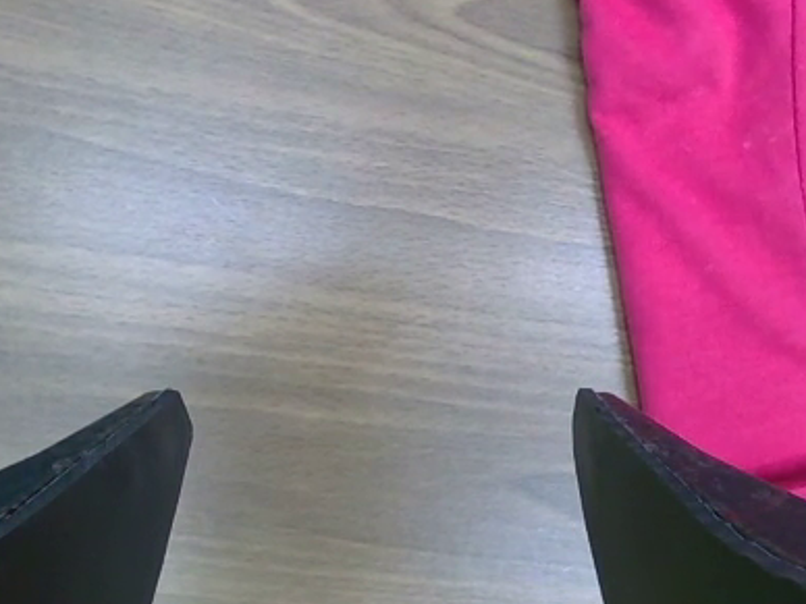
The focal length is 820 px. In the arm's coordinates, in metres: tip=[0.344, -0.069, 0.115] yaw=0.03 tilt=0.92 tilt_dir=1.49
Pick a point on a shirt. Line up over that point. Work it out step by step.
Shirt: pixel (780, 121)
Spot straight below the gripper: (344, 378)
Offset right in the image ≈ 0.133 m
Offset up in the image ≈ 0.079 m
Image right, in the arm's axes = (cos(yaw), sin(yaw)) = (cos(0.03), sin(0.03)) = (1.000, 0.030)
Image up, in the arm's axes = (-sin(yaw), cos(yaw)) = (-0.030, 1.000)
Move = offset right × image right + offset up × image up = 0.133 × (1.000, 0.030) + 0.079 × (-0.030, 1.000) = (0.131, 0.083) m
New position = tip + move = (0.344, -0.069) + (0.131, 0.083) = (0.475, 0.014) m
Length of the move = √(0.131² + 0.083²) = 0.155 m
Lined up to begin with (within 0.02 m)? 0.155 ≥ 0.02, so no
